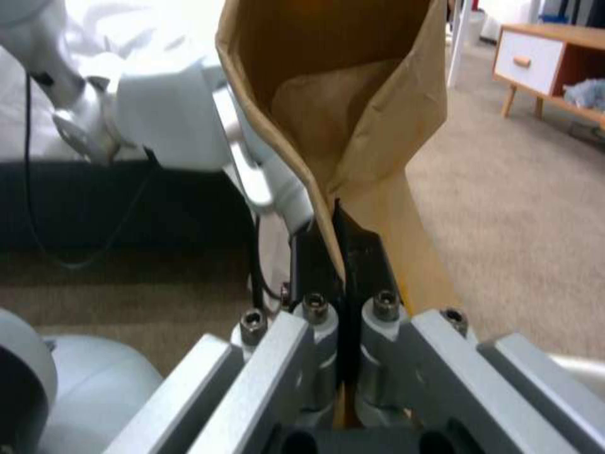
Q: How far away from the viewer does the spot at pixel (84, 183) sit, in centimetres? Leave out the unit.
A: 63
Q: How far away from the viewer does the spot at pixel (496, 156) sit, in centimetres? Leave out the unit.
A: 147
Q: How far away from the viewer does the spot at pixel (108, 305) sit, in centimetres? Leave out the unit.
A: 83
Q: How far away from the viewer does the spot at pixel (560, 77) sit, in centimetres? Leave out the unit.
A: 150
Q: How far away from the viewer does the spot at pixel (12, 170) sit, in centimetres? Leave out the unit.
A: 61
